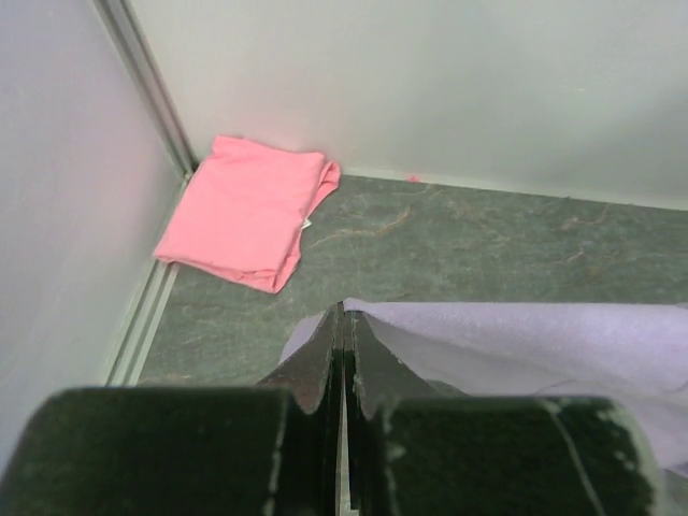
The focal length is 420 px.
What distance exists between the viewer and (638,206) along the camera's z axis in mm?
705

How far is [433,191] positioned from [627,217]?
0.323 metres

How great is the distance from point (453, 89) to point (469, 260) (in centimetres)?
25.1

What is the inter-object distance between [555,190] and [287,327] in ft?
1.649

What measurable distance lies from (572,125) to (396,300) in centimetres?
36.1

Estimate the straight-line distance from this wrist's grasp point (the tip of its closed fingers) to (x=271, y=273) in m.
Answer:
0.471

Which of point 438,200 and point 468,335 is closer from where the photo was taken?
point 468,335

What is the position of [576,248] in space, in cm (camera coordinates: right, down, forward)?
(35.9, -1.7, 66.3)

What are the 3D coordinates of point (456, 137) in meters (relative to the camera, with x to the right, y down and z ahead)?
(0.165, -0.190, 0.653)

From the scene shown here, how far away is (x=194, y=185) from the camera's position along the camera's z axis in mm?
688

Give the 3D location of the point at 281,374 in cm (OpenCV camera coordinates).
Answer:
(-1.4, 2.3, 8.4)

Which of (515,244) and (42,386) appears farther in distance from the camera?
(515,244)

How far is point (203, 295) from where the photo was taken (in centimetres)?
61.8

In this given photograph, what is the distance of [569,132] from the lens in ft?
2.029

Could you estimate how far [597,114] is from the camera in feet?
1.929

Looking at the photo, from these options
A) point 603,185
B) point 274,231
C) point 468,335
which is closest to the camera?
point 468,335

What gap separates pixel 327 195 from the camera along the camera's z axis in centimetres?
71.1

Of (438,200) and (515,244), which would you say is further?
(438,200)

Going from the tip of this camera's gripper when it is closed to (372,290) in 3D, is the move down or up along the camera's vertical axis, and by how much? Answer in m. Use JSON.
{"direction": "down", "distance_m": 0.028}

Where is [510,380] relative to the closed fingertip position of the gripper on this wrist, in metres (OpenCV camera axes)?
(0.076, 0.038, 0.046)

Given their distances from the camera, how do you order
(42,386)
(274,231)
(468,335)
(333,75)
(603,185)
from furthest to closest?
(603,185) > (274,231) > (333,75) > (42,386) > (468,335)

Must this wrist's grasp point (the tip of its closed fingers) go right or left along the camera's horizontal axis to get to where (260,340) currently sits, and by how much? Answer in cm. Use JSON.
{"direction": "left", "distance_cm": 12.2}

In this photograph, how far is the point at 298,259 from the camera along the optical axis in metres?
0.649

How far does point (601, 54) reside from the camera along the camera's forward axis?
0.515 metres

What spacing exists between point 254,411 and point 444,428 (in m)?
0.015

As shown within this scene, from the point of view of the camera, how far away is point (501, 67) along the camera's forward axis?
0.546 m

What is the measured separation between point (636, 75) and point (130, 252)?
743mm
